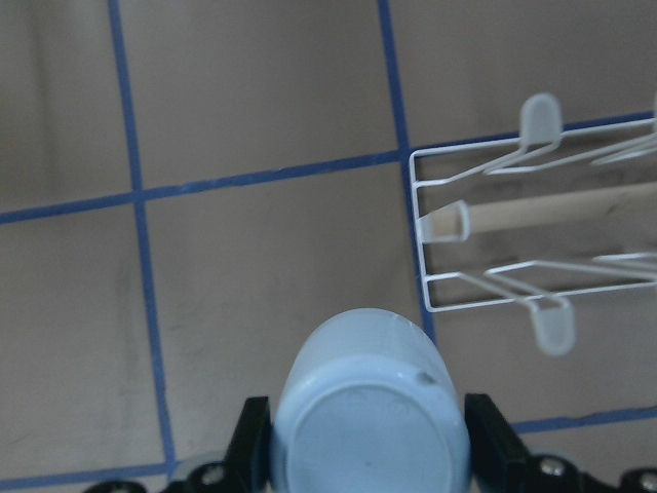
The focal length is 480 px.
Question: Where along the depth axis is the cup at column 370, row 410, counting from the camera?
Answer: 13.7 cm

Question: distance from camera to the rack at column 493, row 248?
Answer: 40.0 cm

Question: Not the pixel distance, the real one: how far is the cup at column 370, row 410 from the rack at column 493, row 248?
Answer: 29.5 cm

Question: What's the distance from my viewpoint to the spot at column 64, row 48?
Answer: 43.1 cm

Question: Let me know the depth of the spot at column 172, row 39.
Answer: 42.4 cm

